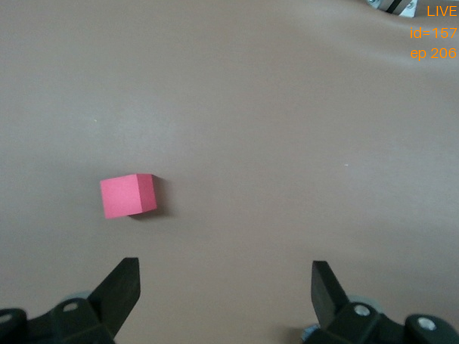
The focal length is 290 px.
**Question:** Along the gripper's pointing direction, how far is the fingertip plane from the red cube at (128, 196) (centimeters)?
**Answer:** 27.4

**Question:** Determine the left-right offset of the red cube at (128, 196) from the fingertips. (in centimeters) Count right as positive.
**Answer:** -16.4

